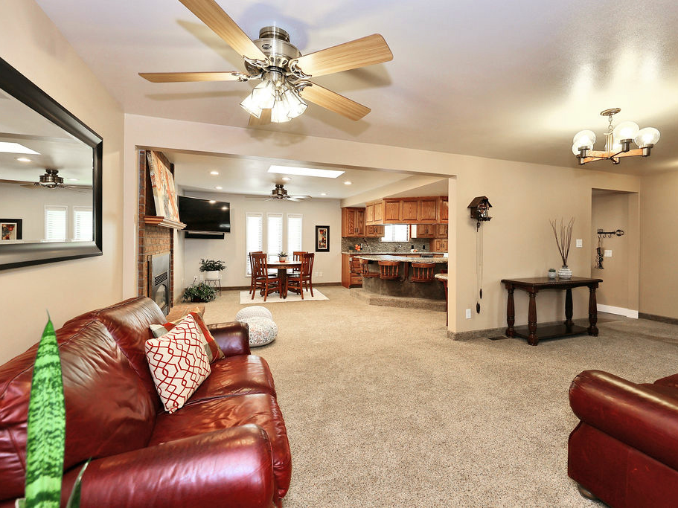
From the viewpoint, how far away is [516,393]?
2.73 metres

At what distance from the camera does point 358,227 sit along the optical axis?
9211 mm

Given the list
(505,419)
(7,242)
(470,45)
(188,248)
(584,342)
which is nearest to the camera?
(7,242)

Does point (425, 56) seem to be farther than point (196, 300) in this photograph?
No

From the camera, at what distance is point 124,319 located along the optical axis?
182 centimetres

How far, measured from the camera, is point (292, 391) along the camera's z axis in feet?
9.25

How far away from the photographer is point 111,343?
61.9 inches

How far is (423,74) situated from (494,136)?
5.38 feet

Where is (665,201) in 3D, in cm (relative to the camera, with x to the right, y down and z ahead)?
(514, -82, 499)

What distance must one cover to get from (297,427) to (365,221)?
7.12 metres

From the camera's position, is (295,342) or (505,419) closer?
(505,419)

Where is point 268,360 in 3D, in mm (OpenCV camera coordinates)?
(-740, 1130, 3563)

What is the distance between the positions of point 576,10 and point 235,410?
8.18 ft

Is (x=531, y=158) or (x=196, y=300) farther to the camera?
(x=196, y=300)

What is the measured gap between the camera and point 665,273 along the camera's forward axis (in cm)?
503

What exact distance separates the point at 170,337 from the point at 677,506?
2.35 m

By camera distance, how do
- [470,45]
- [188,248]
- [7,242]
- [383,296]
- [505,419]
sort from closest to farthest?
[7,242], [470,45], [505,419], [383,296], [188,248]

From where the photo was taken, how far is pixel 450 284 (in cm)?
441

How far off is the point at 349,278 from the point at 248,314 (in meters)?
4.61

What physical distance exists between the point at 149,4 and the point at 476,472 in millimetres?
2908

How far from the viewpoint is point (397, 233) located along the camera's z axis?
9503 millimetres

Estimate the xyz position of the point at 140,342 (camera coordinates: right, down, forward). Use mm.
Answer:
(-1030, 462, 1781)

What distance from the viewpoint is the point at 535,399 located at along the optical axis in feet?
8.53
